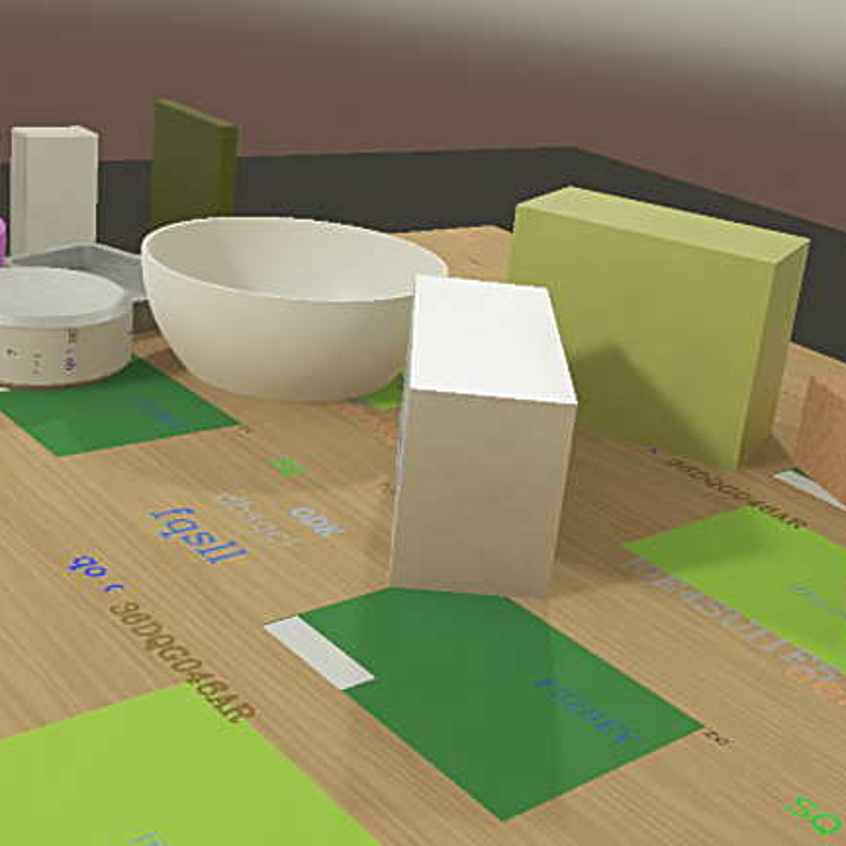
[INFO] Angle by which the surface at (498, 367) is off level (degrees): 0°
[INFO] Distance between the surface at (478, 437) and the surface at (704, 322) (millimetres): 184 mm
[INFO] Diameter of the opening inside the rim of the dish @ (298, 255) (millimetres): 143 mm
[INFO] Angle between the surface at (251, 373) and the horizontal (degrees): 60°
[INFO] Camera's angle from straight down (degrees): 68°
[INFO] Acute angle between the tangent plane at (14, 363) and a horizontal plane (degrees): 90°
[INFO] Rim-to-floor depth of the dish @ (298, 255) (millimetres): 49 mm
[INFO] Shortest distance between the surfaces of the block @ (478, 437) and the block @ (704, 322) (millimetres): 41 mm
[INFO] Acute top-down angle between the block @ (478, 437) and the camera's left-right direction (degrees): 89°
